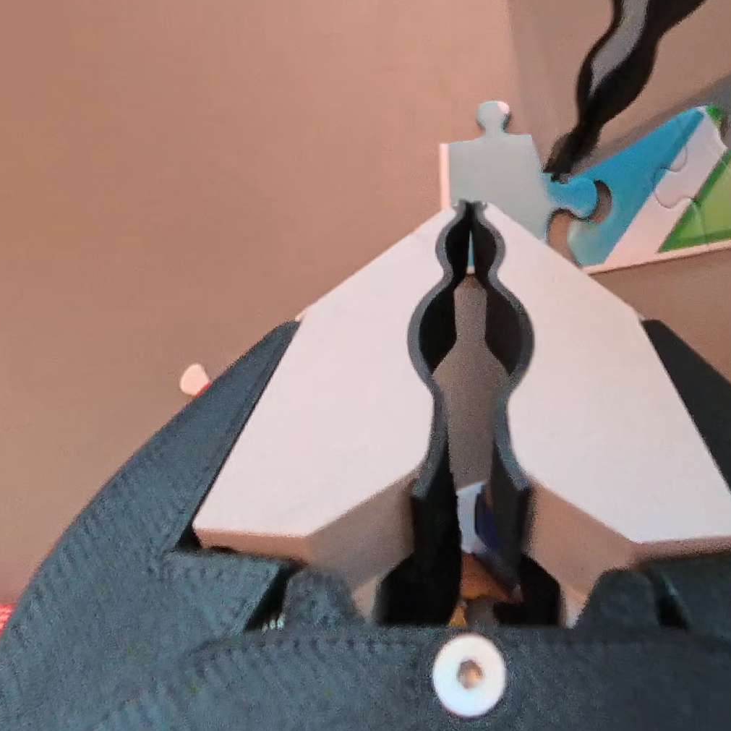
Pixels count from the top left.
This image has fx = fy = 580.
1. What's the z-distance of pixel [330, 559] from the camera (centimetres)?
7.0 cm
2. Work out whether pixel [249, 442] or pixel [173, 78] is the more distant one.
pixel [173, 78]
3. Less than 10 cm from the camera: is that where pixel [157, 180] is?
no
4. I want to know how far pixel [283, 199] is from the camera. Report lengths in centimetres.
17.8 cm
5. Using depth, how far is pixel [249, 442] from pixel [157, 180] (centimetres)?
13.8 cm
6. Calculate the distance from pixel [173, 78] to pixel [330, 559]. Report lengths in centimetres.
17.2 cm
